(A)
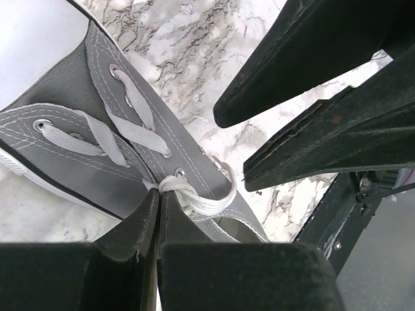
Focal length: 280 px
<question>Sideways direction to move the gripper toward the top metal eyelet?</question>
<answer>left</answer>
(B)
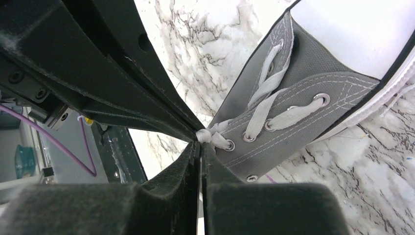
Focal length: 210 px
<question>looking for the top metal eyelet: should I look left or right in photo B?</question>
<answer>right</answer>
